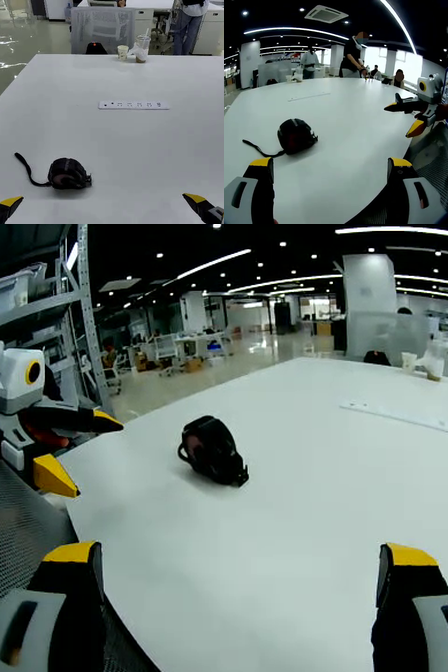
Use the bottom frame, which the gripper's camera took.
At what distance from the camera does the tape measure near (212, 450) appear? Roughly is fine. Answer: 327 mm
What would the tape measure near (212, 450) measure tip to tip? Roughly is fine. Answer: 116 mm
